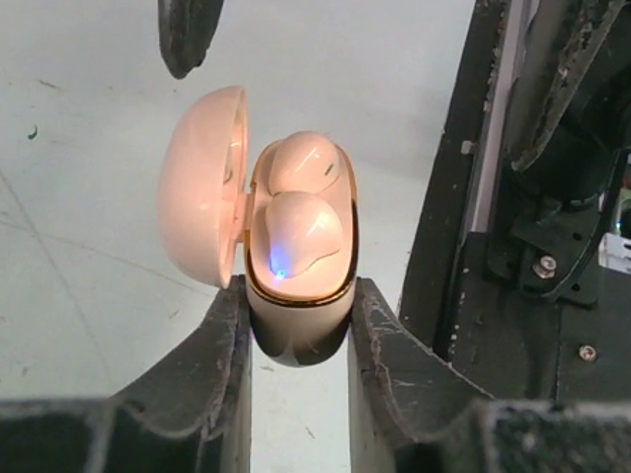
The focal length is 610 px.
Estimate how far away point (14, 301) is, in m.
0.32
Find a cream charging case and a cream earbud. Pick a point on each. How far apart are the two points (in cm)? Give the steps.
Cream charging case: at (212, 213), depth ≈ 10.6 cm
Cream earbud: at (304, 232), depth ≈ 11.4 cm
Offset in the image plane ≈ 1.6 cm
Depth offset = 11.4 - 10.6 = 0.8 cm
Total distance = √(offset in the image plane² + depth offset²) = √(1.6² + 0.8²) = 1.8 cm
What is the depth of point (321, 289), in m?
0.11
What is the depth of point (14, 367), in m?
0.30
